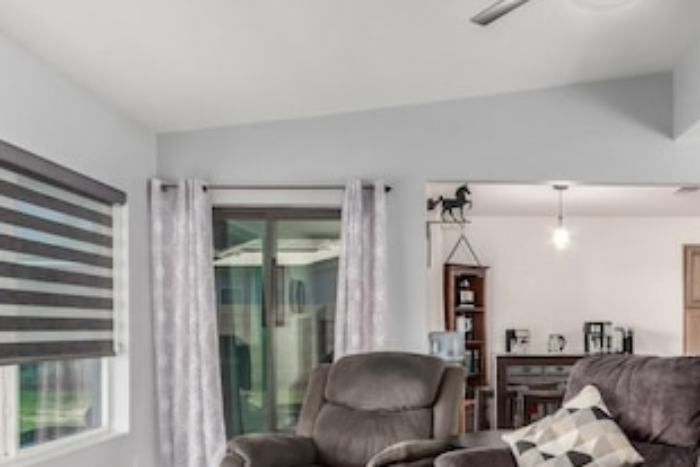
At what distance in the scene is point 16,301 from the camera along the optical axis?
148 inches

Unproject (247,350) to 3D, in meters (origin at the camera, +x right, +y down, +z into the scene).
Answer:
(-0.69, 0.82, 5.21)

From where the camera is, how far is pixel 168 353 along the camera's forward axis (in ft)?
16.5

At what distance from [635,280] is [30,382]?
6.42 meters

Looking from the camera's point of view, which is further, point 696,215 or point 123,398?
point 696,215

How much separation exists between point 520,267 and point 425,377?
5008mm

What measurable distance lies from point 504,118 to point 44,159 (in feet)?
9.04

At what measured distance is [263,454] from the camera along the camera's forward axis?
338 centimetres

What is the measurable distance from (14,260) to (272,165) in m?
1.83

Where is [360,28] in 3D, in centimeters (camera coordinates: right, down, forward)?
(7, -100, 387)

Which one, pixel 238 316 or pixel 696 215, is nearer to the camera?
pixel 238 316

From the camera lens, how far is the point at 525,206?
756cm

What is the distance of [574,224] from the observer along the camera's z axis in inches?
329

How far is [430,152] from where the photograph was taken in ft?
16.6

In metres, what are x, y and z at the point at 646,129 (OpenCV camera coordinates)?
(2.02, -0.71, 4.89)

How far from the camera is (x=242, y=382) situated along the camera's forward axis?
519 centimetres

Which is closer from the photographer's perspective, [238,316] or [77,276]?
[77,276]

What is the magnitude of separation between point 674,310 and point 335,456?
230 inches

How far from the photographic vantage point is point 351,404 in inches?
149

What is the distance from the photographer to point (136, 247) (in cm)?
501

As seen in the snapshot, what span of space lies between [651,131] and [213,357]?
10.8ft

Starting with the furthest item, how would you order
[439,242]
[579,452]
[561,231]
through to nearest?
1. [439,242]
2. [561,231]
3. [579,452]

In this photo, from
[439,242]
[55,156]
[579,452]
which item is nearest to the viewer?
[579,452]
